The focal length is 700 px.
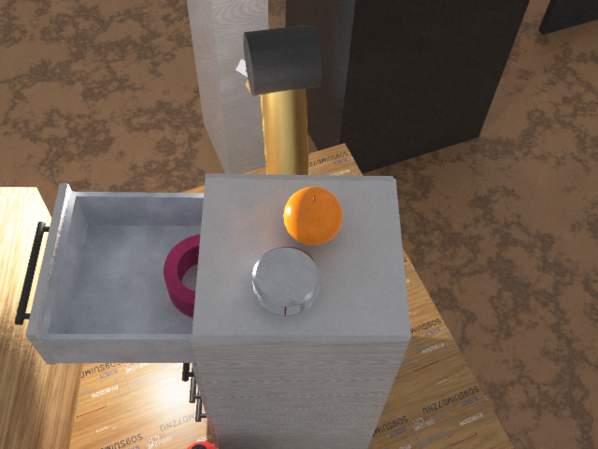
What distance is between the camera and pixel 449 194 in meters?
2.705

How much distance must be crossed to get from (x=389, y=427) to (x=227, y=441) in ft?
1.066

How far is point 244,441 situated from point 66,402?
13.47 inches

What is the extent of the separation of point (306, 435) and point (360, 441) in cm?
10.8

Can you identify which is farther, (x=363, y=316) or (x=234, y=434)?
(x=234, y=434)

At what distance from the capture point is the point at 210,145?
2803 mm

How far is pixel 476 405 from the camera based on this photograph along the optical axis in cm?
137.9

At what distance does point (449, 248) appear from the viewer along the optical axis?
2572mm

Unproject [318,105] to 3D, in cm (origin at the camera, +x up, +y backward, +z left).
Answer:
(44.6, -261.0, -7.2)

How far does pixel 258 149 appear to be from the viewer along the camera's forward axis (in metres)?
2.585

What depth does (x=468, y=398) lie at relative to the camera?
1.387 metres

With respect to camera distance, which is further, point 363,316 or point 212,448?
point 212,448

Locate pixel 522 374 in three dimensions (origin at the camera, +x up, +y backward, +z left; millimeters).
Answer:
(-503, -2312, -750)

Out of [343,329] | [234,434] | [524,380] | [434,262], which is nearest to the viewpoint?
[343,329]

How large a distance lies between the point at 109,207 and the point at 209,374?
286 millimetres

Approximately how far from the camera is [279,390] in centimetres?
101.3

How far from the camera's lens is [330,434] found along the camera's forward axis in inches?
47.41
